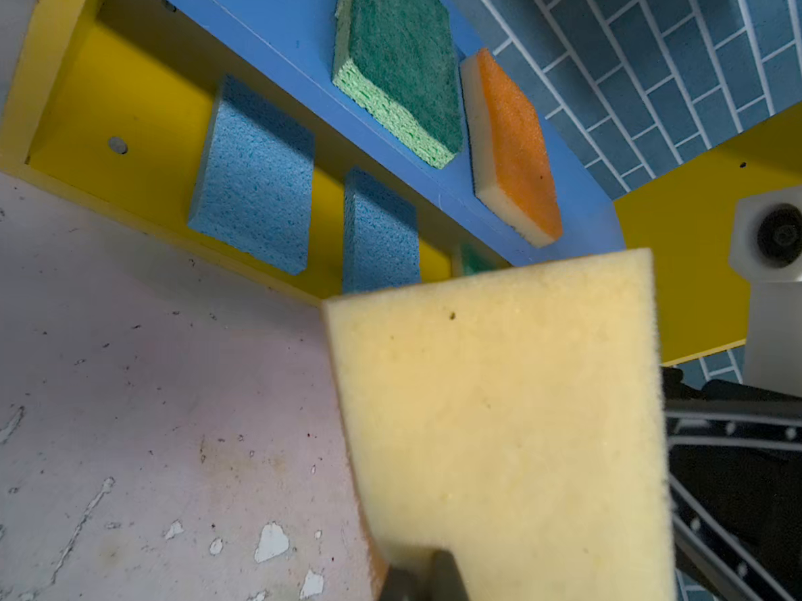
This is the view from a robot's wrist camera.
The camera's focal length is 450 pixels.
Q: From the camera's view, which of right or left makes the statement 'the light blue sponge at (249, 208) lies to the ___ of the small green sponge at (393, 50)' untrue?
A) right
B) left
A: A)
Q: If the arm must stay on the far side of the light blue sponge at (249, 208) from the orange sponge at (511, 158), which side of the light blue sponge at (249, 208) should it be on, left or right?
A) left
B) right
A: A)
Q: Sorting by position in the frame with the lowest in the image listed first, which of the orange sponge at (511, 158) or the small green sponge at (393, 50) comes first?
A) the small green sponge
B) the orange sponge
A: B)
